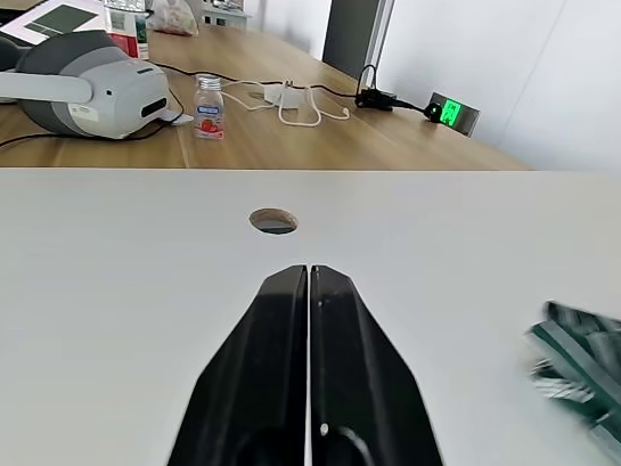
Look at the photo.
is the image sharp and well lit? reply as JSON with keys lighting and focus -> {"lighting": "bright", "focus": "mostly sharp, with blur at the lower right"}
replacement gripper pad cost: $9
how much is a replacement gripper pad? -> A replacement gripper pad costs $9.
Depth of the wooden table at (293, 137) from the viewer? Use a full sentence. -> The distance from the camera to the wooden table at (293, 137) is 57.7 cm.
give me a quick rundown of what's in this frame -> A closed black gripper points over a white tabletop with a green item at the right edge, and behind it is a wooden surface holding a VR headset, a small bottle, cables and a device with a green display.
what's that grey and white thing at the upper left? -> It looks like a VR headset.
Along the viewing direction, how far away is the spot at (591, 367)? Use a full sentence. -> The scene depth at the spot at (591, 367) is 20.3 cm.
